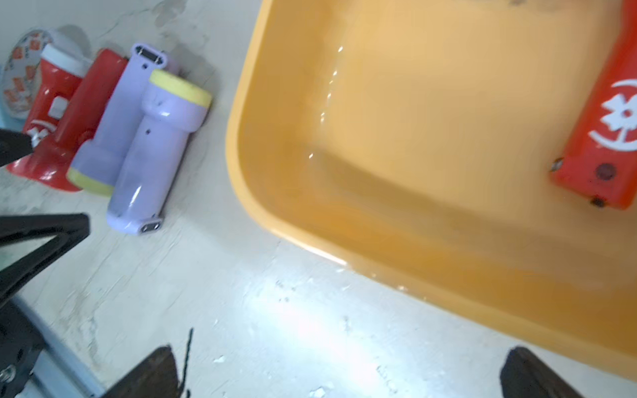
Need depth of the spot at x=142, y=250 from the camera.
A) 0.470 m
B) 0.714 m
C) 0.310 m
C)

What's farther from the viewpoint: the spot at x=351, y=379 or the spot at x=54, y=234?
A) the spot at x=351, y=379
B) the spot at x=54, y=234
A)

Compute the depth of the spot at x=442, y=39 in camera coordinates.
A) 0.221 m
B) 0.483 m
A)

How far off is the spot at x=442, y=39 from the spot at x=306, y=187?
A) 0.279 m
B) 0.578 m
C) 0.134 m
C)

